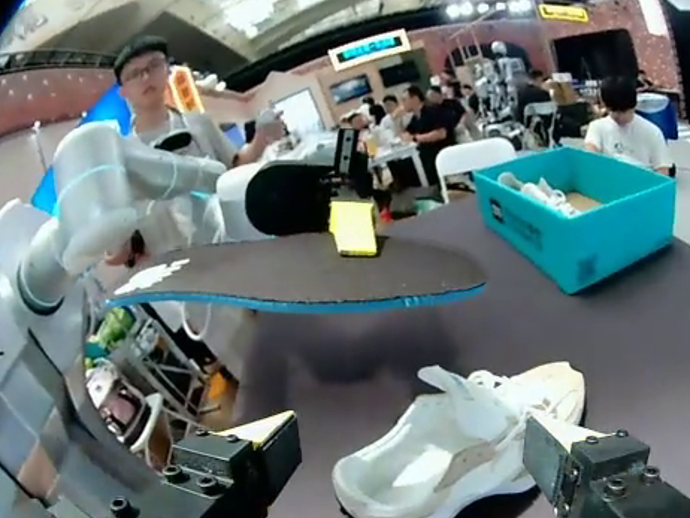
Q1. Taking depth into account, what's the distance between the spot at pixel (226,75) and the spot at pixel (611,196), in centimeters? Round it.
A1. 728 cm

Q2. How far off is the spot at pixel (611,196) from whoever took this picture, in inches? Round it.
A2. 21 in

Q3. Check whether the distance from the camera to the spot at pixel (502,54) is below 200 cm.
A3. nope

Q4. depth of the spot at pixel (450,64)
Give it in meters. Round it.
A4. 5.02 m

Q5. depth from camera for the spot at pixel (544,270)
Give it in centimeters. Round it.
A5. 48 cm

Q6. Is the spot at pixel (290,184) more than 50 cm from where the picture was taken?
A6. nope

